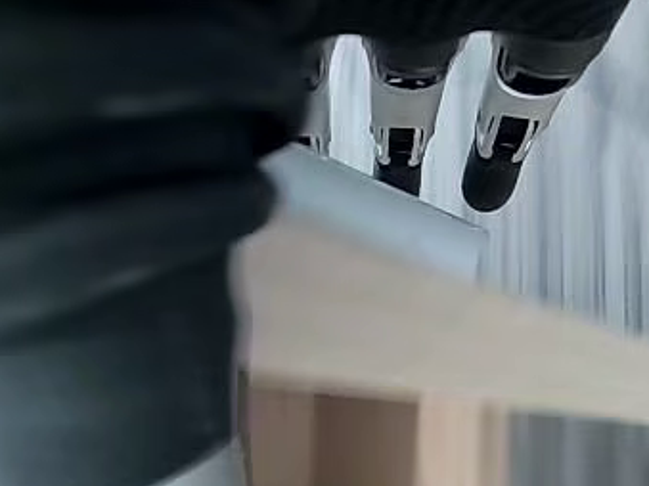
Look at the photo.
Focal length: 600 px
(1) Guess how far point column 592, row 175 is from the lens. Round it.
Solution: 79 centimetres.
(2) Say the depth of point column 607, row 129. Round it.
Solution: 80 centimetres.
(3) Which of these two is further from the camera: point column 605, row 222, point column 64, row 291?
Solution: Point column 605, row 222.
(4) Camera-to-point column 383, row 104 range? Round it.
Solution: 16 centimetres.
